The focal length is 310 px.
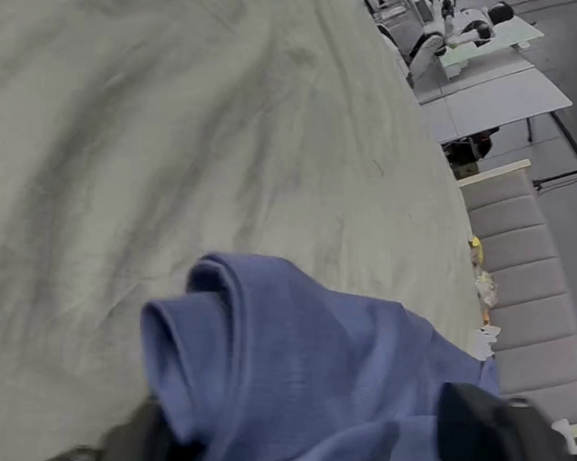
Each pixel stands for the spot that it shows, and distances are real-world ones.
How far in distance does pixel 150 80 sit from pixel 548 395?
48.37 inches

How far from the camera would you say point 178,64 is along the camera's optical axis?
0.118 m

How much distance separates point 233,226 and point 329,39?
0.945 ft

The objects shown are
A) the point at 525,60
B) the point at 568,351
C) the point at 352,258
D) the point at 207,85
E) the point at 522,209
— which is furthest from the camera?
the point at 525,60

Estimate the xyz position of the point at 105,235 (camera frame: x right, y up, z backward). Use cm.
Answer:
(-5.2, -0.1, -8.0)

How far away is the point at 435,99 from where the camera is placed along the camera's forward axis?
10.715ft

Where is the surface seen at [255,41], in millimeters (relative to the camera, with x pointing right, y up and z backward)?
(-24, 119, -175)

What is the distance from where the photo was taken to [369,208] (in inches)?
9.91

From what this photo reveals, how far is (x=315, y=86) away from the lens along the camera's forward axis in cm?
23.0

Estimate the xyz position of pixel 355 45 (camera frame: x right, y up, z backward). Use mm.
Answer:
(90, 280, -411)

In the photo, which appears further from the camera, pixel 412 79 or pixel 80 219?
pixel 412 79

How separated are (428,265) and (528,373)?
0.850 meters

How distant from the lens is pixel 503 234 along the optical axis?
1.070 m

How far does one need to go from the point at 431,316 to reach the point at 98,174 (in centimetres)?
36.3

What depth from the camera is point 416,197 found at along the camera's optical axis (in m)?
0.438

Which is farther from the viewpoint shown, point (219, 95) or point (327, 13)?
point (327, 13)

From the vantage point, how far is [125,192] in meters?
0.088

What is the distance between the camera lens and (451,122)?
2832 millimetres

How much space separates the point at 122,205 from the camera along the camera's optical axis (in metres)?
0.086

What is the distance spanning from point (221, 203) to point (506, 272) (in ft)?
4.066

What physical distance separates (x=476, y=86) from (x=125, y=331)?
4015mm

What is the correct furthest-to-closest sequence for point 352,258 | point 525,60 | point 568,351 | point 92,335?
1. point 525,60
2. point 568,351
3. point 352,258
4. point 92,335

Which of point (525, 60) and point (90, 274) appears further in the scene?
point (525, 60)
